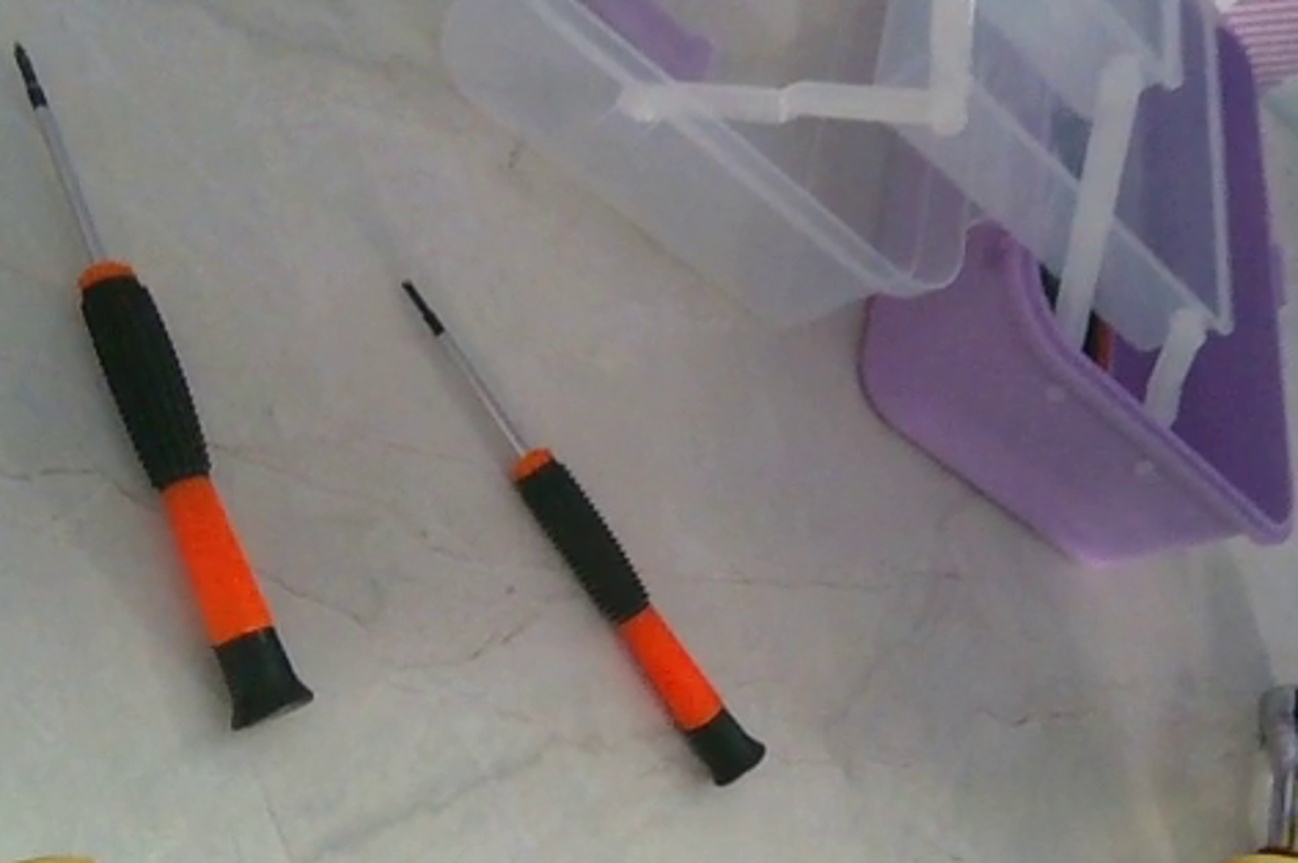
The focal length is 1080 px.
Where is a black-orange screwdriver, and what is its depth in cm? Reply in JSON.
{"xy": [136, 355], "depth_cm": 20.7}
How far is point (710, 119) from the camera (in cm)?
25.9
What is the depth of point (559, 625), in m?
0.261
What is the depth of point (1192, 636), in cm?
45.0
